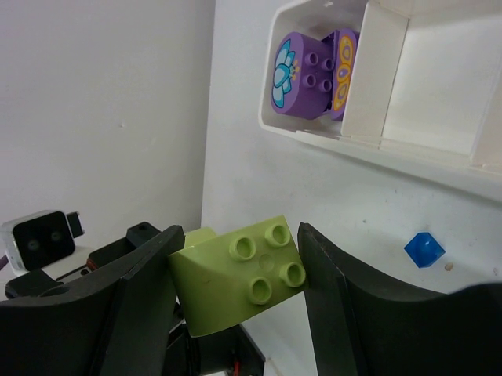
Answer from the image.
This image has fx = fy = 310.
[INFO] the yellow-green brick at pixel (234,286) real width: 1.3 inches
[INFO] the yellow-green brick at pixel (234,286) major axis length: 2.0 inches
